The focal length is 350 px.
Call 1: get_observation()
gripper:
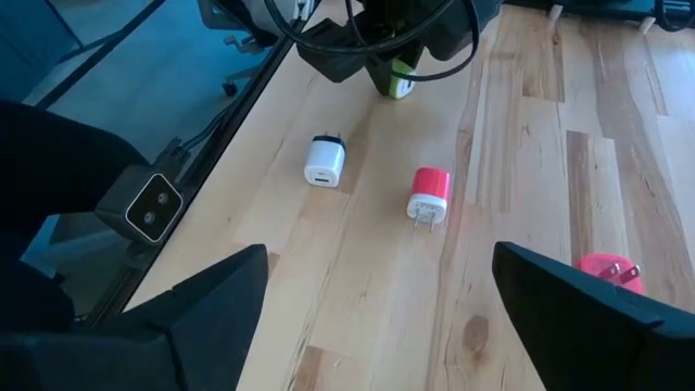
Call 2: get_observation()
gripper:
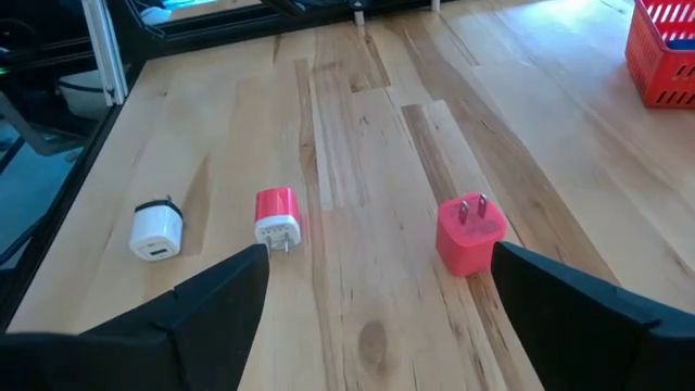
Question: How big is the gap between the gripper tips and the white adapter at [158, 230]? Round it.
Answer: approximately 21 centimeters

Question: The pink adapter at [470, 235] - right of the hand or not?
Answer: yes

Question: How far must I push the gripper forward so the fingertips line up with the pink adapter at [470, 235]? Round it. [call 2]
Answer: approximately 9 centimeters

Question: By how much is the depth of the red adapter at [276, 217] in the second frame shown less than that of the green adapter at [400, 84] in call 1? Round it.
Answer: 12 centimeters

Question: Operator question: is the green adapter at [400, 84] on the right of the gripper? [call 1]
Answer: yes

